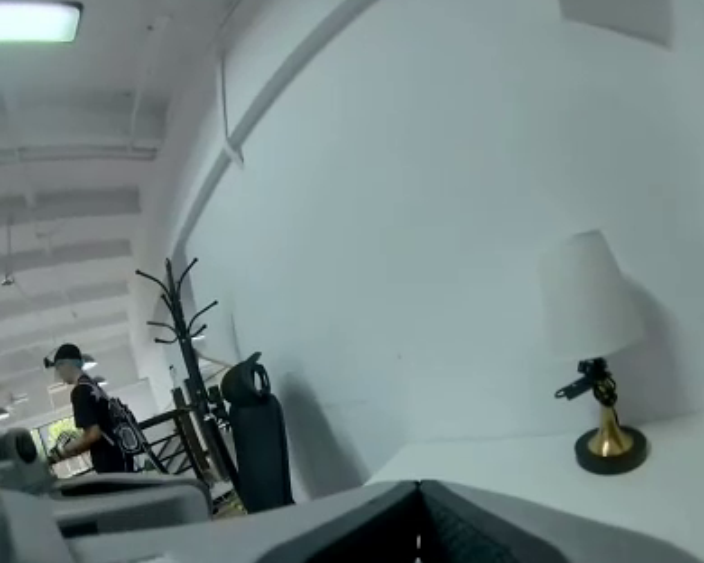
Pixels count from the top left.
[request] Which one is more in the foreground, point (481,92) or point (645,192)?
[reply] point (645,192)
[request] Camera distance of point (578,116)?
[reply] approximately 0.414 meters
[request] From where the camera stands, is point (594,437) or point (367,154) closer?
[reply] point (594,437)
